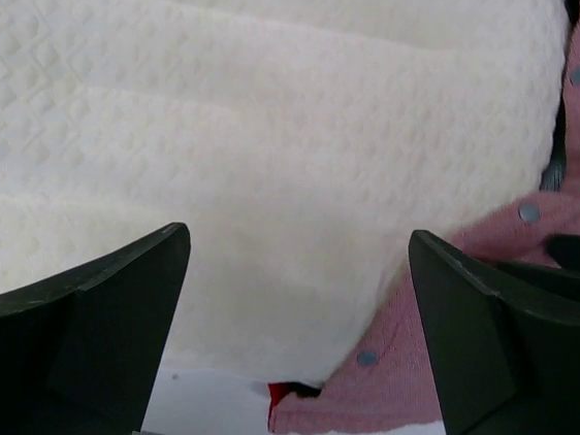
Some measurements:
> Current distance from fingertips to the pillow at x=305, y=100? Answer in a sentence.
Right now, the pillow is 10.6 cm from the gripper tips.
